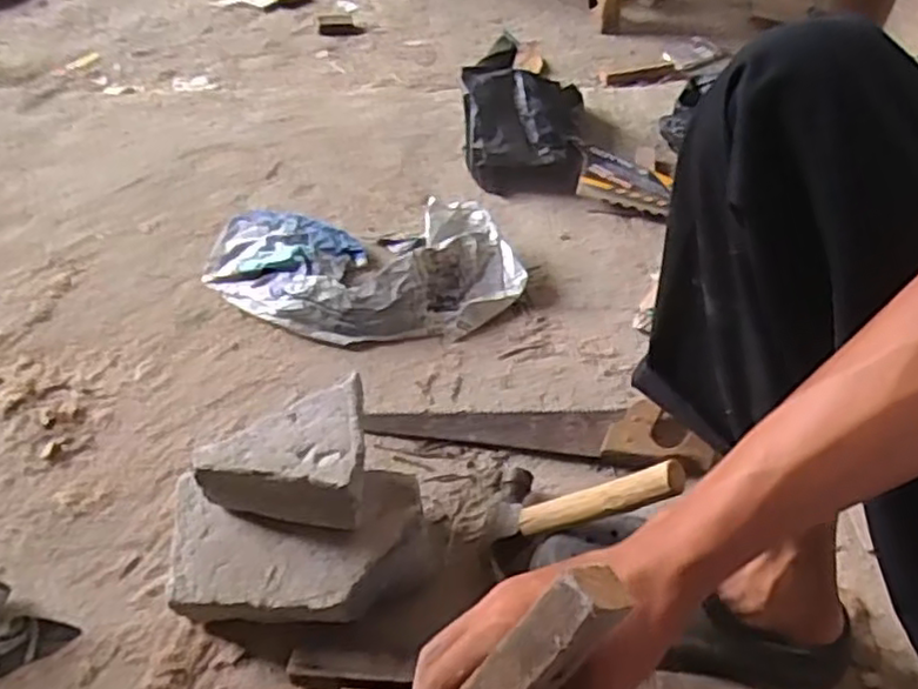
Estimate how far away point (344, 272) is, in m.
0.910
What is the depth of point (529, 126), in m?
1.058
